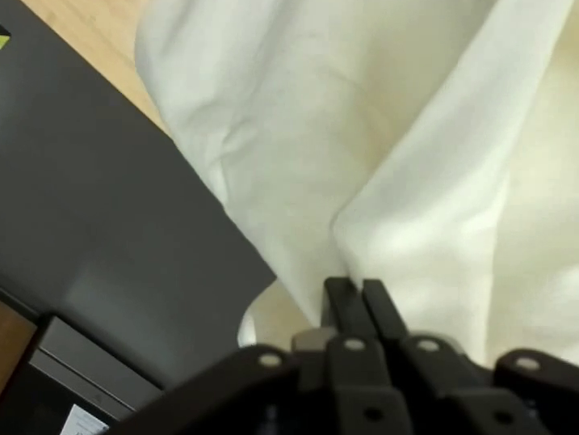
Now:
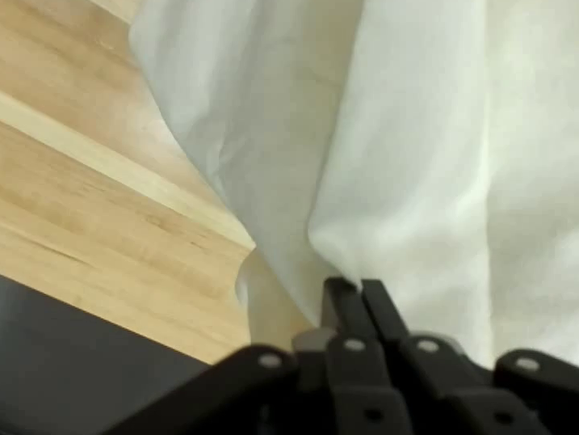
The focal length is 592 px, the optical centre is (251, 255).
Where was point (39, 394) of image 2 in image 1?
out of view
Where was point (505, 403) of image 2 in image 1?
on the gripper
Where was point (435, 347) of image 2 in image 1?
on the gripper
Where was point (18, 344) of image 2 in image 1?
out of view
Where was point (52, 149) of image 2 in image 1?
out of view
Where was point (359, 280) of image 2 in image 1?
moved
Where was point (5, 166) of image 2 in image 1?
out of view
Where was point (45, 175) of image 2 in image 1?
out of view
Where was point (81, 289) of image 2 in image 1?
[57, 7]
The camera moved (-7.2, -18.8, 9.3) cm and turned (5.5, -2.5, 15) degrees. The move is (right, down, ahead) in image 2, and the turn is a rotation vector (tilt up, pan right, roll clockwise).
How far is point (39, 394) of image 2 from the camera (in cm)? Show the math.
Match in image 1: out of view, so can't triangulate
Estimated depth ≈ 240.8 cm
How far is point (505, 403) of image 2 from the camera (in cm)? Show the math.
Match in image 1: it moves with the camera, so can't triangulate
Estimated depth ≈ 10.0 cm
